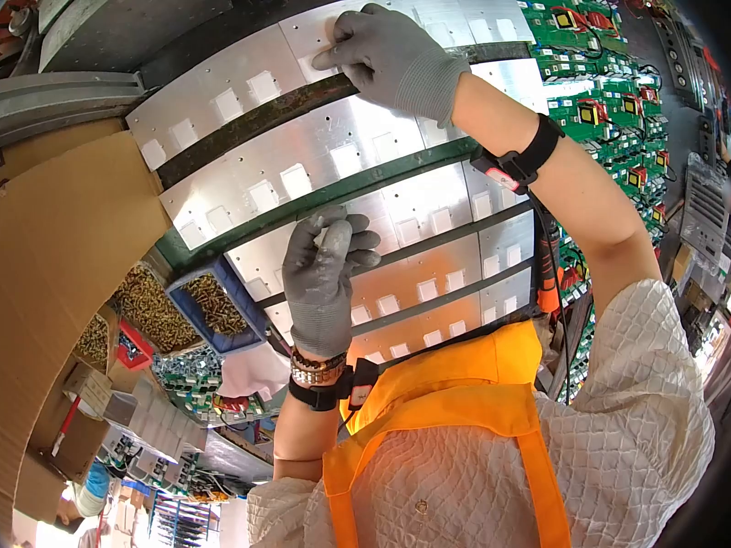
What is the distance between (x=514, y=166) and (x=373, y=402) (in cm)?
42.4

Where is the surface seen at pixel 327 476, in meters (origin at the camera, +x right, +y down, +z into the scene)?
(-0.032, 0.203, 0.224)

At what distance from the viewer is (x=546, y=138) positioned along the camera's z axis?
179 millimetres

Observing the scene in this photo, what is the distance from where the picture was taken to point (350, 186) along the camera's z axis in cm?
33.4

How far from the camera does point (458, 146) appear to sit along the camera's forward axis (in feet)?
1.066

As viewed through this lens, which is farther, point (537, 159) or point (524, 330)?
point (524, 330)

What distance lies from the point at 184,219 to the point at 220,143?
105mm

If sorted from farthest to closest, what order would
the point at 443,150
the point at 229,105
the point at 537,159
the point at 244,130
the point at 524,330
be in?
the point at 524,330, the point at 443,150, the point at 244,130, the point at 229,105, the point at 537,159

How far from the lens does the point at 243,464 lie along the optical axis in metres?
0.766

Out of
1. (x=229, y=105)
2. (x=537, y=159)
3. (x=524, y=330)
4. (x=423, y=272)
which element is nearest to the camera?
(x=537, y=159)

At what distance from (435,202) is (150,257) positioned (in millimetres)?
389

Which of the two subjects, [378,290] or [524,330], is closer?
[378,290]

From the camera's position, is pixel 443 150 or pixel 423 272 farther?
pixel 423 272

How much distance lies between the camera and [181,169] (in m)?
0.280

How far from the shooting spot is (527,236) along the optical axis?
38.4 cm

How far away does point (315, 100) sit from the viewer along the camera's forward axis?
0.273m

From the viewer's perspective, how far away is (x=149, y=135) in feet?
0.739

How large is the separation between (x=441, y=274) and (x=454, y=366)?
0.487ft

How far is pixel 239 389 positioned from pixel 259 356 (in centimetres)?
7.5

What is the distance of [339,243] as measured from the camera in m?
0.245

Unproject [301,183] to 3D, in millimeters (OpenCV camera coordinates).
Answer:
(-71, -102, 298)

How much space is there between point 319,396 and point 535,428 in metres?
0.223

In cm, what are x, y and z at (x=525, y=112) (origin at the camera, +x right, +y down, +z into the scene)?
(13.7, -13.0, 17.6)
